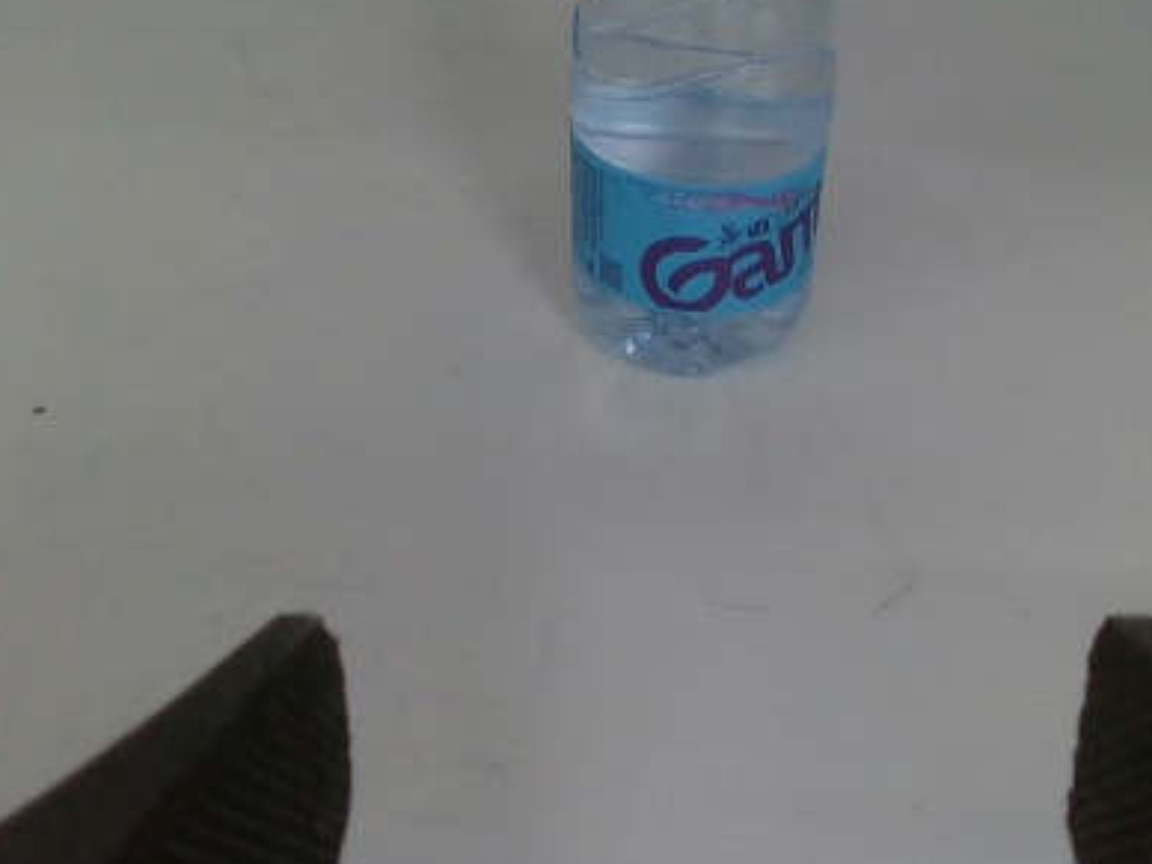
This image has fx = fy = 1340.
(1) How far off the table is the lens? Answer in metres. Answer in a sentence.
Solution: The lens's height over the table is 0.226 metres.
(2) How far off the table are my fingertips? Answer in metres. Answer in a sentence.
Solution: To bring its tips level with the table, the hand must descend 0.128 metres.
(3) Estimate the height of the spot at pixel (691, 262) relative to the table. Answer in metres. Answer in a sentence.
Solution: The spot at pixel (691, 262) is 0.042 metres above the table.
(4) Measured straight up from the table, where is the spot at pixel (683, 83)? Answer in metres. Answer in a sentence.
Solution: Measured up from the table, the spot at pixel (683, 83) is at 0.086 metres.
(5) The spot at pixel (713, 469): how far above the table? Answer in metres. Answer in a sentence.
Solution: Measured up from the table, the spot at pixel (713, 469) is at 0.000 metres.
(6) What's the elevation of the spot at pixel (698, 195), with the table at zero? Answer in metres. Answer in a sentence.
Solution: Measured up from the table, the spot at pixel (698, 195) is at 0.060 metres.
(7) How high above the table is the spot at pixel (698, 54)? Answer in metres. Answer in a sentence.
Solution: Relative to the table, the height of the spot at pixel (698, 54) is 0.093 metres.
